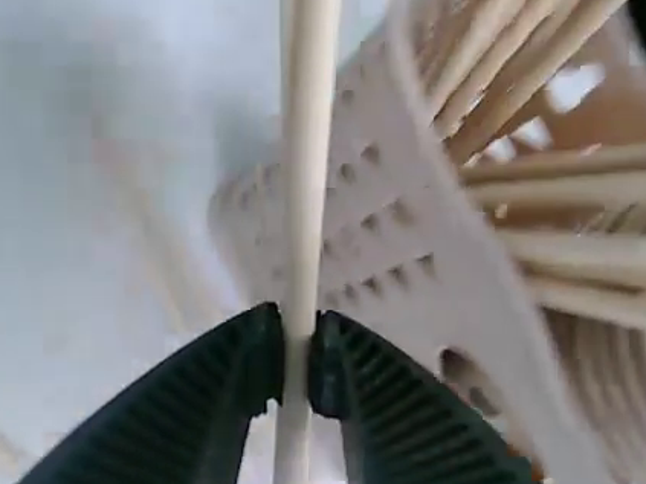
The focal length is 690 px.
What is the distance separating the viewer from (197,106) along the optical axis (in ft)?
0.945

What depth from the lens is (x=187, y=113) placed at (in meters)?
0.286

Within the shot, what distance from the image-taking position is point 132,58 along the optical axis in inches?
10.97

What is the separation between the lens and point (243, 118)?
11.67 inches

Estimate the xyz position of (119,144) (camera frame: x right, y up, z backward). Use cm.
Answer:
(-8.1, 3.9, -27.2)

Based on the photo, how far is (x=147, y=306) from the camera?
26.9 centimetres

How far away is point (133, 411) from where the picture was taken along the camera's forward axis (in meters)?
0.099

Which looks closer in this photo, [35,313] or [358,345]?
[358,345]

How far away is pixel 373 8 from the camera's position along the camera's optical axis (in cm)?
33.2

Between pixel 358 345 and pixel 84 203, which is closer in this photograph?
pixel 358 345

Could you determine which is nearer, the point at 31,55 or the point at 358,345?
the point at 358,345

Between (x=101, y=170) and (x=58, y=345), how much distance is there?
6.8 centimetres

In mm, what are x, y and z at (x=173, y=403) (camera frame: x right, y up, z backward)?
(-22, -23, -101)

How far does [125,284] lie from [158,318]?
0.059 feet

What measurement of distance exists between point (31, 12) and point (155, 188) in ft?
0.268

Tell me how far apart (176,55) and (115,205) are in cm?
6.9

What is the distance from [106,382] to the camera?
0.258m
